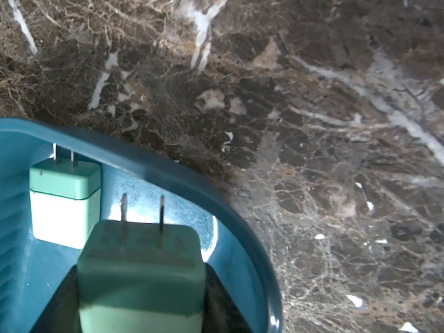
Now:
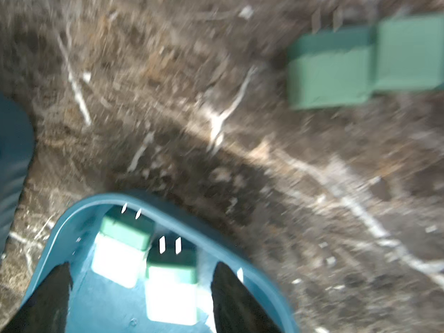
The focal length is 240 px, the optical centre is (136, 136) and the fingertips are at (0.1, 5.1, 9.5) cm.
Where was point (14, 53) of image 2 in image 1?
out of view
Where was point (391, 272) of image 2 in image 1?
out of view
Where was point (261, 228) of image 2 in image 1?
[270, 169]
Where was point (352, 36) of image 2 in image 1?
out of view
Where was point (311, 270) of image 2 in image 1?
[342, 220]
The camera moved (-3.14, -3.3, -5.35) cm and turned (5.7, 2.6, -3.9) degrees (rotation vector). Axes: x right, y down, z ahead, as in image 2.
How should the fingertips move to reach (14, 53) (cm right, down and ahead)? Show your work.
Match in image 1: out of view, so can't triangulate
Depth by eye ≈ 23.9 cm
Right of the camera ≈ -12.1 cm
Down from the camera ≈ -7.7 cm
From the fingertips = (right, down, depth) - fingertips = (-12.1, -7.7, 23.9) - (0.1, 5.1, 9.5) = (-12.2, -12.8, 14.4) cm
Between the fingers? no
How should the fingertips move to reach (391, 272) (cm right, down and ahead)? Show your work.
Match in image 1: out of view, so can't triangulate
Depth by eye ≈ 17.6 cm
Right of the camera ≈ 18.8 cm
Down from the camera ≈ 9.3 cm
From the fingertips = (right, down, depth) - fingertips = (18.8, 9.3, 17.6) - (0.1, 5.1, 9.5) = (18.7, 4.2, 8.1) cm
Between the fingers? no
